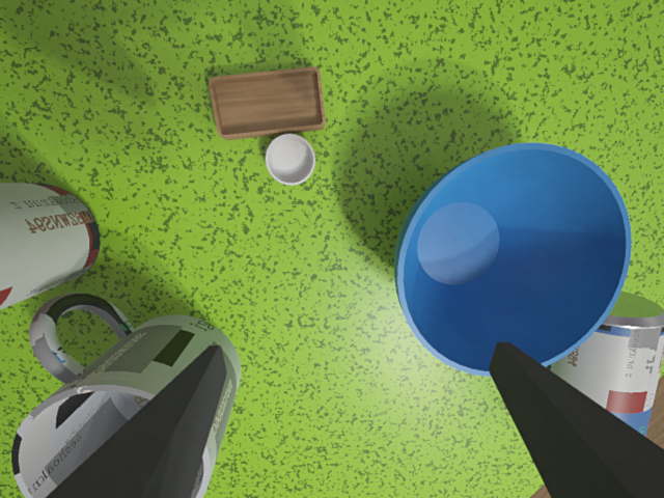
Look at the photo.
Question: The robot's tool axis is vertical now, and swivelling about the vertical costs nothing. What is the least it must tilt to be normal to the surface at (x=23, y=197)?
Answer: 90°

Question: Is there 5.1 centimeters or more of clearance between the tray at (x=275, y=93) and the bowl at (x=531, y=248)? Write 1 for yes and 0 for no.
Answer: 1

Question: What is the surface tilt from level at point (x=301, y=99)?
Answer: 0°

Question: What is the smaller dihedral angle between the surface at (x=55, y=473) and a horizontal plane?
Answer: 89°

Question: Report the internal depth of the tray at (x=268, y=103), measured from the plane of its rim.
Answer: 0.8 centimeters

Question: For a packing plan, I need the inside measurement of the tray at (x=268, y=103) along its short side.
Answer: 3.1 centimeters

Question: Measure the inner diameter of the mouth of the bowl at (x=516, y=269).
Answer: 12.1 centimeters

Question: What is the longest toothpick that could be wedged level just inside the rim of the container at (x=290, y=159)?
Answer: 2.9 centimeters

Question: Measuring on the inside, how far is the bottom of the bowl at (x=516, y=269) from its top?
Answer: 6.5 centimeters

